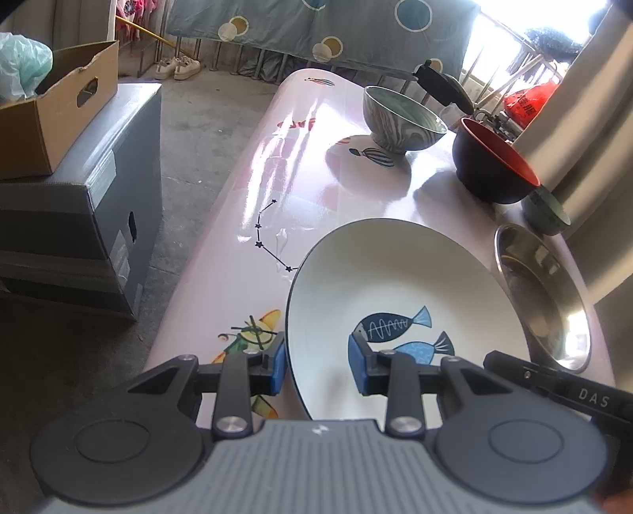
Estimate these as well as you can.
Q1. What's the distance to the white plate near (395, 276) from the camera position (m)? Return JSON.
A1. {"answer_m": 0.187}

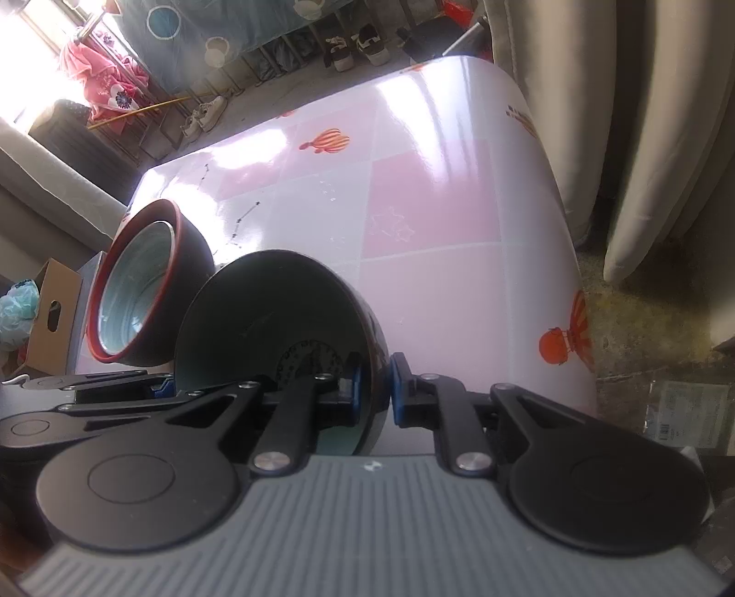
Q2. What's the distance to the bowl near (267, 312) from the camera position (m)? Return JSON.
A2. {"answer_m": 0.176}

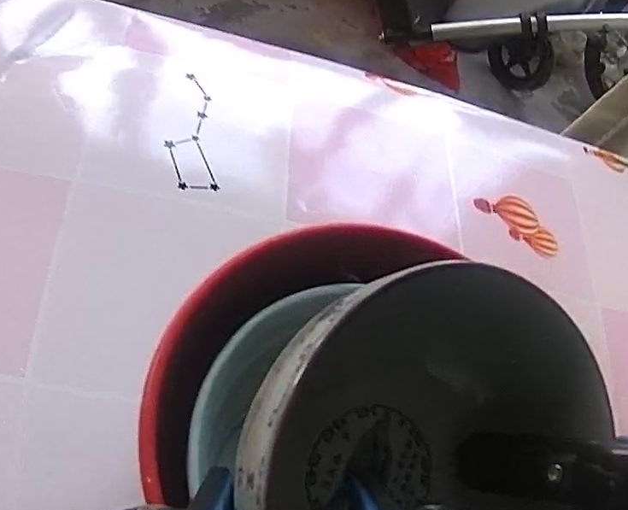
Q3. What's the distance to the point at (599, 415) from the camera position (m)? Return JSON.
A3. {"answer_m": 0.169}

